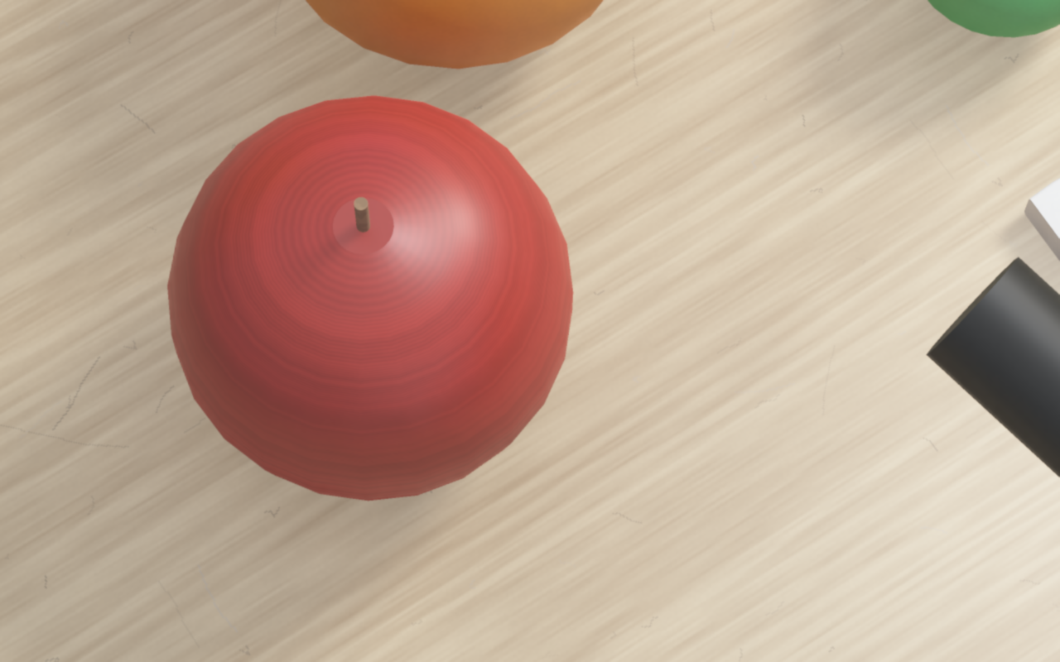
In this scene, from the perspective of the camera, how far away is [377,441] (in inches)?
22.92

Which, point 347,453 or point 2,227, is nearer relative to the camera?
point 347,453

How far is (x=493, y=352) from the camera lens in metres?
0.582

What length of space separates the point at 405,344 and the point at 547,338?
0.032 metres

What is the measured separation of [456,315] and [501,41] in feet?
0.243

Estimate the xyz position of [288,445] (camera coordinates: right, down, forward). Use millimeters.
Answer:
(-44, 21, 587)

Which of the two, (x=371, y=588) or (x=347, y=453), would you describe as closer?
(x=347, y=453)

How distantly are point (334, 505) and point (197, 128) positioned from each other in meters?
0.087

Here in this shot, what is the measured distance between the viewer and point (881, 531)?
63.1 centimetres

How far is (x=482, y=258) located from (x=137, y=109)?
0.375 ft

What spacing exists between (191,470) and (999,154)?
177mm

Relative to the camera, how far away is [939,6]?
0.651 metres

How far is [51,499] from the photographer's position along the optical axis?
63.2cm

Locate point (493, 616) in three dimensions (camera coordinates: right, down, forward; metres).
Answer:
(-0.007, 0.056, 0.624)

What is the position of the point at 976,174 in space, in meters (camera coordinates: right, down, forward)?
(0.092, -0.032, 0.658)

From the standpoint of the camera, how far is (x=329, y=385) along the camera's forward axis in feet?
1.890

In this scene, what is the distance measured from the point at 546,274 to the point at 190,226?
6.7 cm

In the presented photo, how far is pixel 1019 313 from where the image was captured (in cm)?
51.4

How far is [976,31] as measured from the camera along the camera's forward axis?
25.71 inches

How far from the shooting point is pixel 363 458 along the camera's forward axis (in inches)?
23.03
